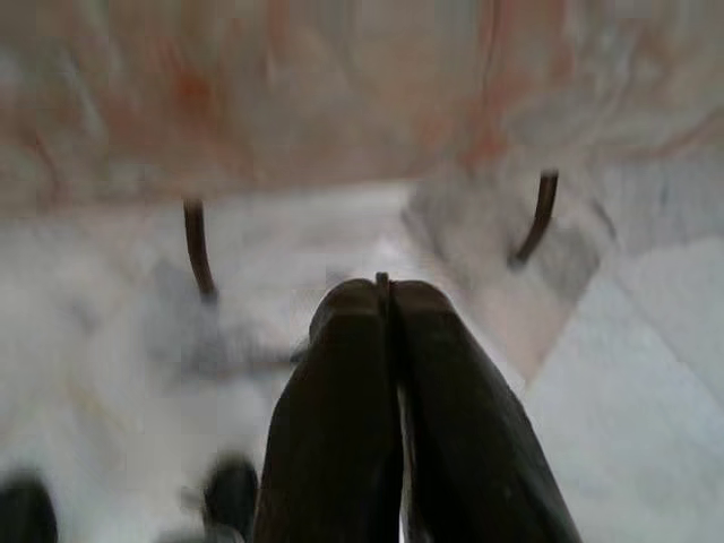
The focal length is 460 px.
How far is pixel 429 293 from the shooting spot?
0.08m

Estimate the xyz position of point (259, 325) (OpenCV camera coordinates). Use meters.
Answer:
(-0.147, 0.083, 0.663)

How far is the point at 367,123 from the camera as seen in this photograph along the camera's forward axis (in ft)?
1.15

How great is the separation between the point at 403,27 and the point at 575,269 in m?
0.58

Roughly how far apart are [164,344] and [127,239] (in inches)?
6.53

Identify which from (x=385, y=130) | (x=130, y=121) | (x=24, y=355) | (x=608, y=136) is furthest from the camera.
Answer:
(x=24, y=355)

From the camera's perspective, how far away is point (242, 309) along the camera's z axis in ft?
2.18

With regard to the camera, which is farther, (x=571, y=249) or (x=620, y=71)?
(x=571, y=249)

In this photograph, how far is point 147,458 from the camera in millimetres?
618

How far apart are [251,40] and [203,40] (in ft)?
0.08

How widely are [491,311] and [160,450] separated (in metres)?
0.51

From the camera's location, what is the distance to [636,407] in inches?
27.07

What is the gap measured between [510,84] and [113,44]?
9.87 inches

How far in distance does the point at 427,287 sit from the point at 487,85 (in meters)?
0.28

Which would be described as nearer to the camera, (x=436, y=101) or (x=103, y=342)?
(x=436, y=101)

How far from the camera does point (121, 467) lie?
2.011 feet

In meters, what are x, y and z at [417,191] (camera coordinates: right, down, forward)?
(0.090, -0.120, 0.720)

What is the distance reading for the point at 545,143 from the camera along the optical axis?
427 millimetres

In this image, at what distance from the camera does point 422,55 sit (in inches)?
10.95

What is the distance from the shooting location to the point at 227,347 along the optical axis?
65.4cm

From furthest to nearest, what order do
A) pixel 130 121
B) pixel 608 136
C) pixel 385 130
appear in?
1. pixel 608 136
2. pixel 385 130
3. pixel 130 121

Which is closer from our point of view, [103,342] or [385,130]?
[385,130]

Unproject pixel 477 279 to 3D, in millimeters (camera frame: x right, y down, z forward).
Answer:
(180, 19, 702)
